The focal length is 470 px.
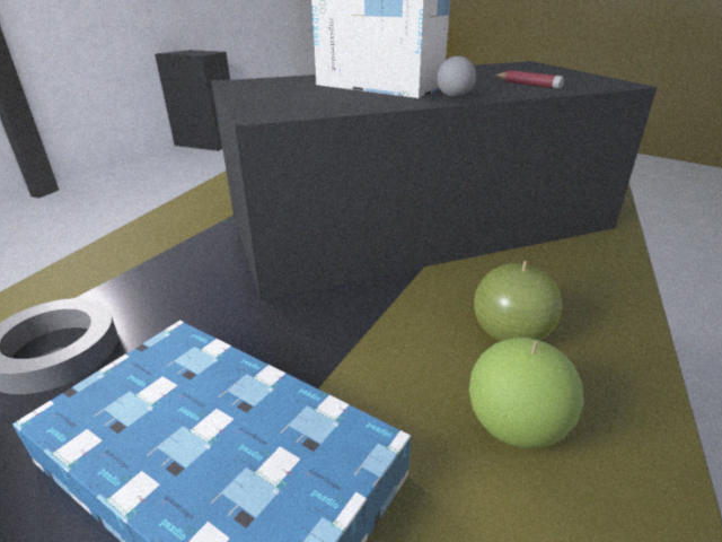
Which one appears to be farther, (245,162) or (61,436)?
(245,162)

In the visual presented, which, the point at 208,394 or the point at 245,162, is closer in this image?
the point at 208,394

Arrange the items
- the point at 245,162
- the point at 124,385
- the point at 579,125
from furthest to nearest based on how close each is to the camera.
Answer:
the point at 579,125, the point at 245,162, the point at 124,385

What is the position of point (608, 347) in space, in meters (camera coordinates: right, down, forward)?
(0.243, 0.075, 0.462)

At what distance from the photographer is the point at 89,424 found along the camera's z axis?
0.334m

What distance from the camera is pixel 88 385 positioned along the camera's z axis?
0.366 m

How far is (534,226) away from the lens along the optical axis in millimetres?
627

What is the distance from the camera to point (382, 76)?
55.2cm

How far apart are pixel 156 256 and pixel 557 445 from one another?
0.518 metres

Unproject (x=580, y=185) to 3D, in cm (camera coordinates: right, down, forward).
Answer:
(28.9, -11.2, 62.0)

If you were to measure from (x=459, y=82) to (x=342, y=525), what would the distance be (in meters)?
0.444

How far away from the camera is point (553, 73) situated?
67.9 centimetres

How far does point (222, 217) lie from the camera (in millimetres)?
730

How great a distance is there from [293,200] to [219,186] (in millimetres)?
398

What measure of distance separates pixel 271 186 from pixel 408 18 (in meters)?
0.234

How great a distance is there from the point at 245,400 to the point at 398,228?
0.282 meters

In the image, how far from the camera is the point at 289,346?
18.46 inches

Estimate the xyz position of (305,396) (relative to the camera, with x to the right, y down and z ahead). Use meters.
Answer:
(-0.041, 0.093, 0.353)

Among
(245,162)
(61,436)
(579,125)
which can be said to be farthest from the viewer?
(579,125)

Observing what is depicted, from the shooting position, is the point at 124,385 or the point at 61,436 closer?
the point at 61,436

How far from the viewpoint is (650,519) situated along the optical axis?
31.3 cm

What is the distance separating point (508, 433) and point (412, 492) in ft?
0.261

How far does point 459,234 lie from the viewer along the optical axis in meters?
0.590
